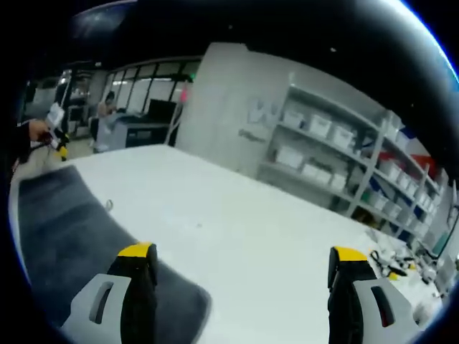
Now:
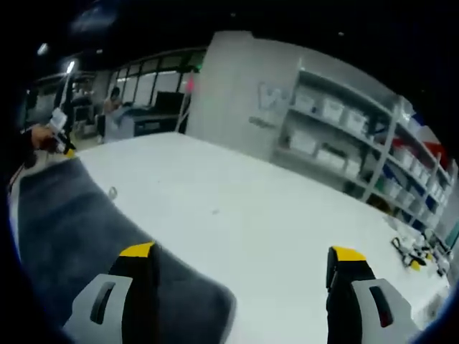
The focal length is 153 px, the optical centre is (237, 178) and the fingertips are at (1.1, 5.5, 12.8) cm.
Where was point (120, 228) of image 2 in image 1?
[117, 237]
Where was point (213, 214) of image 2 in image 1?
[197, 228]
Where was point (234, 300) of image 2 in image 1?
[212, 302]
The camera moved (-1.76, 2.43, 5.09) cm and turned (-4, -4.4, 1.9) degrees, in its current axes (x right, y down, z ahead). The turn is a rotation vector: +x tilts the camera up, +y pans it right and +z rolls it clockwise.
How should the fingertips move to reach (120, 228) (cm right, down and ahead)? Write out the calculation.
Match in image 1: (117, 237)
Lens distortion: too large to triangulate
Depth by eye ≈ 21.5 cm
Right of the camera ≈ -22.3 cm
Down from the camera ≈ 9.7 cm
From the fingertips = (right, down, depth) - fingertips = (-22.3, 9.7, 21.5) - (1.1, 5.5, 12.8) = (-23.4, 4.2, 8.7) cm
Is that point where the fingertips would close? no
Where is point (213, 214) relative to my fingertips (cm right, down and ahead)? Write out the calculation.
Match in image 1: (197, 228)
Lens distortion: small
With the camera's turn undone = (197, 228) rotated by (4, 4.4, -1.9) degrees = (211, 217)
Parallax in y = 217 - 214 = 3 px, too small to triangulate
Depth by eye ≈ 35.0 cm
Right of the camera ≈ -5.8 cm
Down from the camera ≈ 8.6 cm
From the fingertips = (right, down, depth) - fingertips = (-5.8, 8.6, 35.0) - (1.1, 5.5, 12.8) = (-6.9, 3.1, 22.2) cm
Is that point where the fingertips would close? no
